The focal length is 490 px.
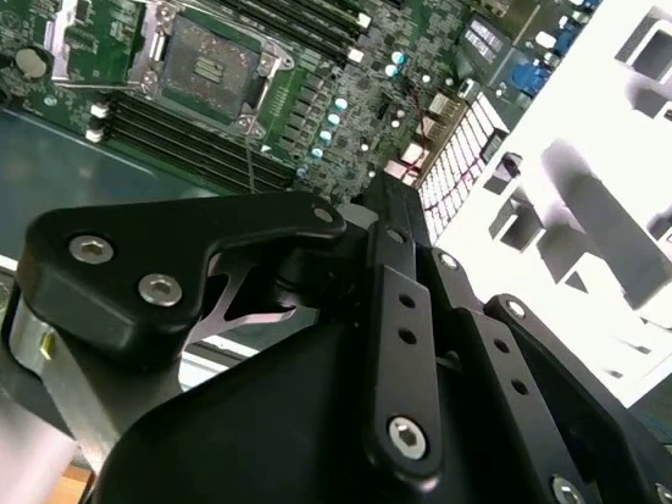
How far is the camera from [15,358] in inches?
3.36

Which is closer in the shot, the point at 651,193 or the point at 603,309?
the point at 651,193

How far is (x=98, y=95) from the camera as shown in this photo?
34.1 cm

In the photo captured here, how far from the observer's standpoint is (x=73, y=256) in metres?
0.075

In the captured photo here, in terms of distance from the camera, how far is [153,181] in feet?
1.204

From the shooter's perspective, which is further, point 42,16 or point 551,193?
point 551,193

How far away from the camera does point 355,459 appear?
2.54 inches

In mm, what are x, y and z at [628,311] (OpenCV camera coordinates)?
(280, 57, 451)

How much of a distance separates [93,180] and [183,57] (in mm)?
105

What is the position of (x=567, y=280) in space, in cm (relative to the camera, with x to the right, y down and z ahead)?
(19.2, 2.3, 39.4)

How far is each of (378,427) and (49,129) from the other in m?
0.383

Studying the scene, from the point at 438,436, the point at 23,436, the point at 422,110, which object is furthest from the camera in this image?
the point at 23,436

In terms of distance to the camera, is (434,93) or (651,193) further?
(651,193)

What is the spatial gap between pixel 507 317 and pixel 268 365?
6.5cm

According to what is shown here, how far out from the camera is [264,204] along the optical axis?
110 millimetres

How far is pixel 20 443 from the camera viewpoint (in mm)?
408

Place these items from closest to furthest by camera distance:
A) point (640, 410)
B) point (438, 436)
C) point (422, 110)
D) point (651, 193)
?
point (438, 436)
point (422, 110)
point (651, 193)
point (640, 410)

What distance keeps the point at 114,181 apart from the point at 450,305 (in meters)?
0.307

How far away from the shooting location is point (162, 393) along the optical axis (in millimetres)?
75

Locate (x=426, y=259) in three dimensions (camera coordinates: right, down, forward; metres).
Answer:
(0.024, 0.002, 0.128)

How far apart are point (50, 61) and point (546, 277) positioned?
0.434 metres

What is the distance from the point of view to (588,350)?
1.579 ft

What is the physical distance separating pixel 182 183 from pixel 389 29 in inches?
7.61
